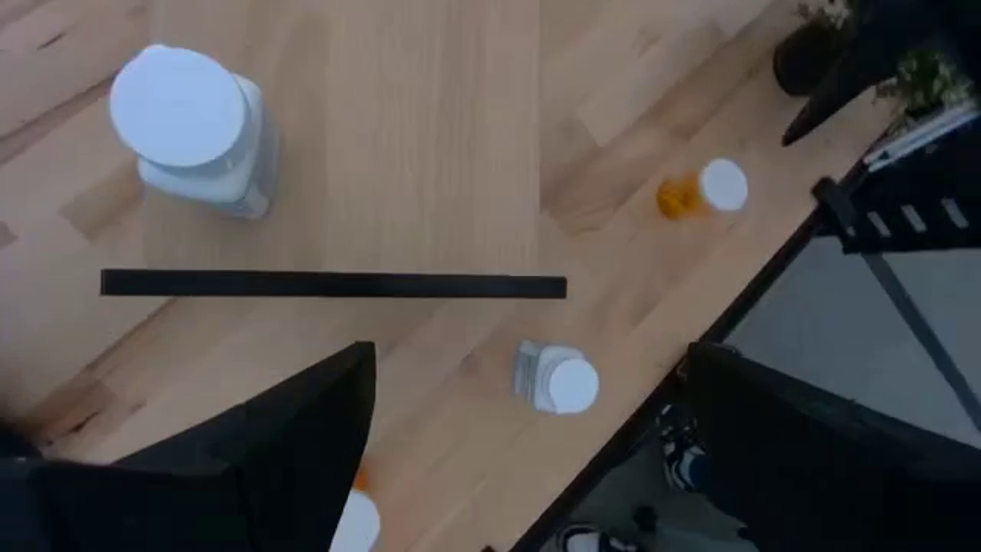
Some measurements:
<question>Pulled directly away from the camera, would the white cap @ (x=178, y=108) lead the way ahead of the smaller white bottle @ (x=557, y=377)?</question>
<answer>no</answer>
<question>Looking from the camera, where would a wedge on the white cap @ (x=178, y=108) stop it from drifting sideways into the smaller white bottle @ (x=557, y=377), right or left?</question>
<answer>right</answer>
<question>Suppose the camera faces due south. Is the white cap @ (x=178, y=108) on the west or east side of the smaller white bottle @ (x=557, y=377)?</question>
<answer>east</answer>
